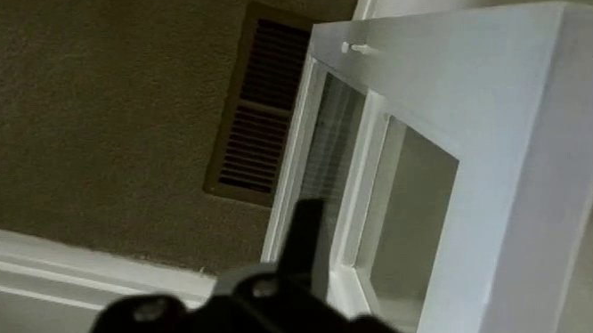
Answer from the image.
is point x=153, y=152 further away than 600 mm from cam
Answer yes or no.
yes

Point x=210, y=190 is less than 2300 mm from camera, true? Answer yes or no.
yes

Who's farther from the camera here, point x=52, y=55 or point x=325, y=307?
point x=52, y=55

What's the distance between point x=264, y=231 and point x=325, y=307?
1102 mm

how far away is point x=264, y=231 from the camera in this shot
1206 mm

I'd like the distance from the camera to point x=8, y=229.
1174 mm

Checking: how far is point x=118, y=279 from my camera right now?
1119 mm

